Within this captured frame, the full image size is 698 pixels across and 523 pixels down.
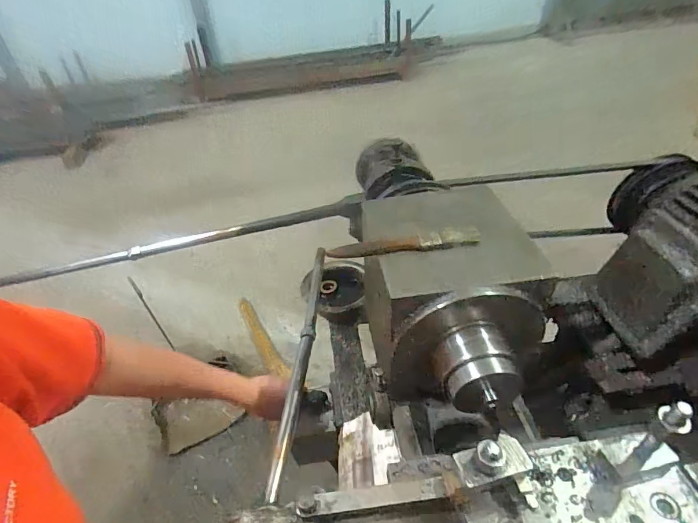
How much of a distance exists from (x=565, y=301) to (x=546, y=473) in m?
0.315

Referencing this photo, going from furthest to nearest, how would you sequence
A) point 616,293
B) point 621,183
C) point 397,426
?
point 621,183, point 616,293, point 397,426

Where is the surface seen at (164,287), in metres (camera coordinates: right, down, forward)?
(-0.827, 0.120, 1.754)

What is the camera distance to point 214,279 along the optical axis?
83.42 inches

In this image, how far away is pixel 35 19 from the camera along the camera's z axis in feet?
2.376

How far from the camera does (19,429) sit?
241 mm

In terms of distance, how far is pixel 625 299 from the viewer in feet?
1.646

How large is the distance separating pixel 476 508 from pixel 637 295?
12.95 inches

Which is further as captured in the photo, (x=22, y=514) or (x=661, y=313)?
(x=661, y=313)

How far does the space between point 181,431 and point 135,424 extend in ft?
0.529

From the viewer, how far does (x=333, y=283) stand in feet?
2.572

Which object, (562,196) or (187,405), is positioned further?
(187,405)

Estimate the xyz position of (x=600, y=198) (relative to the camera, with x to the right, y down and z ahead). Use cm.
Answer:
(39.2, -9.6, 66.4)

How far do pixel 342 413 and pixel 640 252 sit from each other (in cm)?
45.1

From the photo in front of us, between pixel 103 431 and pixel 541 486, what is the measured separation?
143.7 centimetres

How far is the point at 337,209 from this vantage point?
62.5cm

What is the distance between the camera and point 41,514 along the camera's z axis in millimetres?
230

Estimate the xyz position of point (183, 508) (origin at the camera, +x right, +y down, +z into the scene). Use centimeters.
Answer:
(-51.5, 76.5, 117.3)

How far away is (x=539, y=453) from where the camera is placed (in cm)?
35.0

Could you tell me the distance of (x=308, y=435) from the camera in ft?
2.095

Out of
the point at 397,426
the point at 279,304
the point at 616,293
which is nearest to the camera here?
the point at 397,426

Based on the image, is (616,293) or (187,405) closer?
(616,293)

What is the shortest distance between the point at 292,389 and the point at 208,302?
1.454 meters
